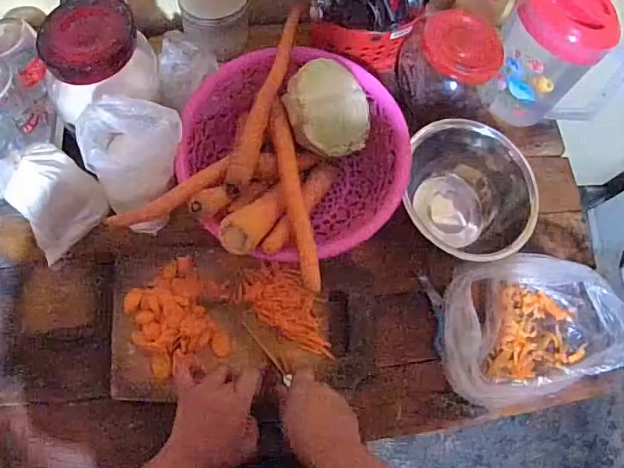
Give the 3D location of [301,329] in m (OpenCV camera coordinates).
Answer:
(-0.012, 0.106, 0.591)

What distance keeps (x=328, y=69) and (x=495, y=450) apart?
125.5 centimetres

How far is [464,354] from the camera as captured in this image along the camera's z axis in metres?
0.572

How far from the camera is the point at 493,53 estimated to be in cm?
60.4

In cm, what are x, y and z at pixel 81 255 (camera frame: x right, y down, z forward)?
(-27.9, 2.2, 61.0)

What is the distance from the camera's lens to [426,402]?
1.986 ft

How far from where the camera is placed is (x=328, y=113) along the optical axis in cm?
58.4

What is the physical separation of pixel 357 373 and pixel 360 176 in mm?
245

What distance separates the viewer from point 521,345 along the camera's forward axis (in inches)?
25.31

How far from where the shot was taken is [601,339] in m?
0.649

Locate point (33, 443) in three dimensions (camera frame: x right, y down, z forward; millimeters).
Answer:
(-331, 244, 539)

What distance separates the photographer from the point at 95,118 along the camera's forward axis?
47.3 cm

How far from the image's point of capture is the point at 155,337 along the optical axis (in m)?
0.566

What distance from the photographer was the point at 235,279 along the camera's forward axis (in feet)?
2.004

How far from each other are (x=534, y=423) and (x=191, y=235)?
1.297 m
